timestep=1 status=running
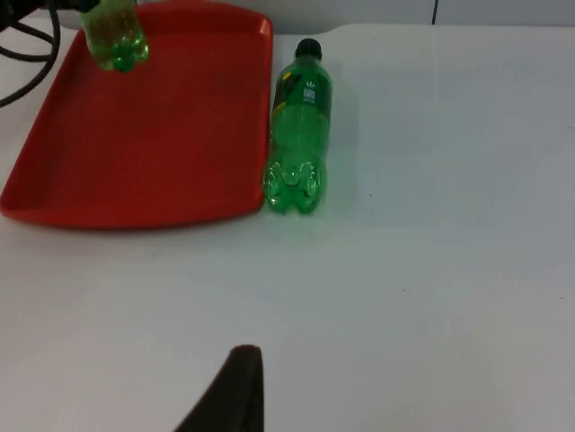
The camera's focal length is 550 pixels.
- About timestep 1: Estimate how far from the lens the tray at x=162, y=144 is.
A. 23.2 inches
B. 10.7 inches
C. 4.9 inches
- A
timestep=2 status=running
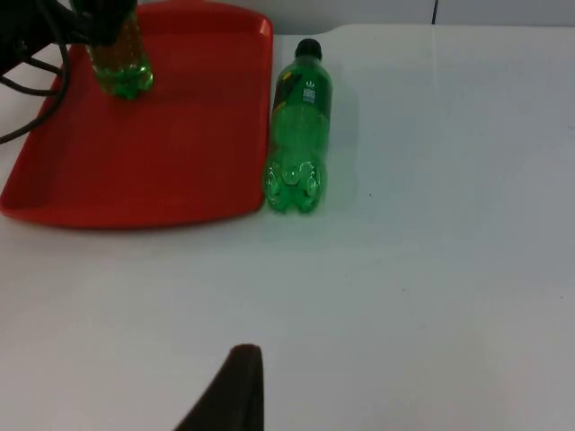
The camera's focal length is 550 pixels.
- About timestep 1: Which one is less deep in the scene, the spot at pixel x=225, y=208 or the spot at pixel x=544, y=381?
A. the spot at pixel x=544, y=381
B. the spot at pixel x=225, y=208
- A
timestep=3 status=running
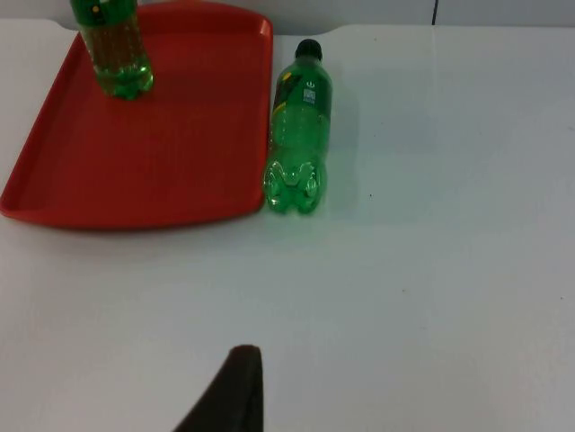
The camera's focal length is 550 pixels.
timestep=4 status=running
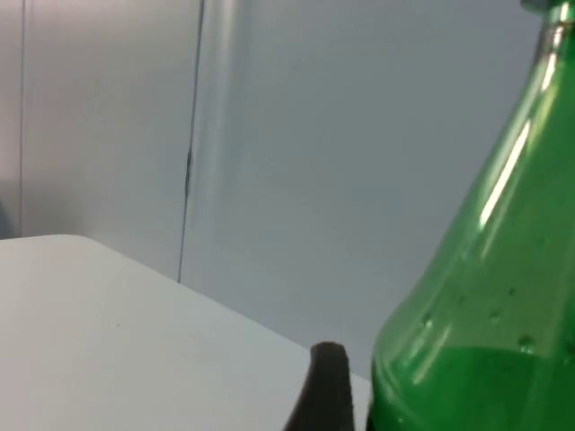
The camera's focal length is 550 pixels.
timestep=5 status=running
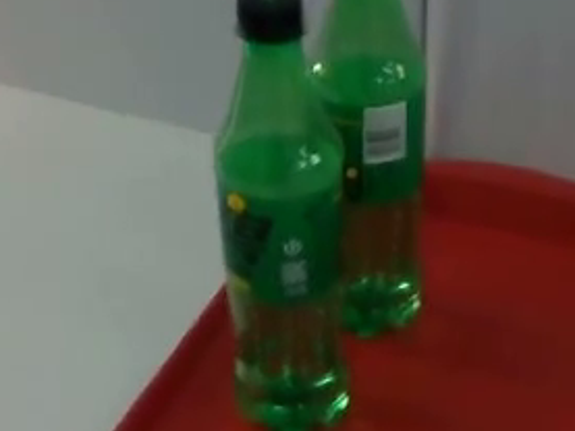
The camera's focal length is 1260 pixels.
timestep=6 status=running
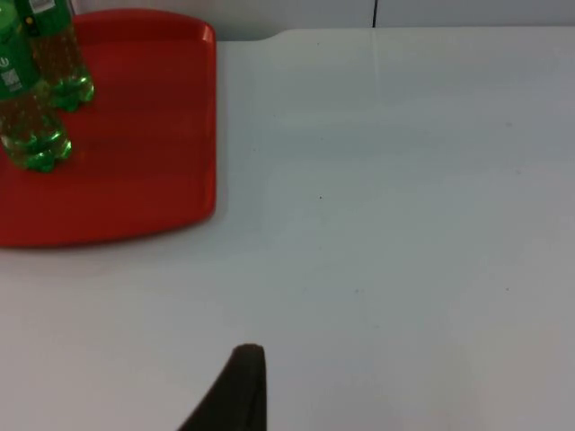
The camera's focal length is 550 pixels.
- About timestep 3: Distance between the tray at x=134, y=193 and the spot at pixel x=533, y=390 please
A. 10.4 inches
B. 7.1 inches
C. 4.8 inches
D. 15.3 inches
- D
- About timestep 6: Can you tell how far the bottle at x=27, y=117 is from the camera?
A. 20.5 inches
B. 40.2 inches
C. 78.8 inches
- A
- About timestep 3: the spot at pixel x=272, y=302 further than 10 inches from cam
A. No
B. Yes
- B
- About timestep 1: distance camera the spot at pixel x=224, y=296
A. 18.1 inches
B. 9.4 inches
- A
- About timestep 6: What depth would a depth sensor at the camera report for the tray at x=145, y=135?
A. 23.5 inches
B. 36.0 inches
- A
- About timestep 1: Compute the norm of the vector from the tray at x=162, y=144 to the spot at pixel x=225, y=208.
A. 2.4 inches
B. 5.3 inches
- B
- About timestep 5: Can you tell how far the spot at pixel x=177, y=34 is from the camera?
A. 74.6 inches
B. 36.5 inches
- B
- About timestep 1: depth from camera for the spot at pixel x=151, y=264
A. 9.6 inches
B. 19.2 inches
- B
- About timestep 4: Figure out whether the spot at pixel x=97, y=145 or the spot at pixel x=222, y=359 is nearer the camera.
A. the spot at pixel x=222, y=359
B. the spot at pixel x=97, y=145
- A
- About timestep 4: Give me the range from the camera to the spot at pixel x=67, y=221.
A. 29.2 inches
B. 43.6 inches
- A
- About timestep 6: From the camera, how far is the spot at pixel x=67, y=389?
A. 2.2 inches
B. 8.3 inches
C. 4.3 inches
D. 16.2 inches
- D
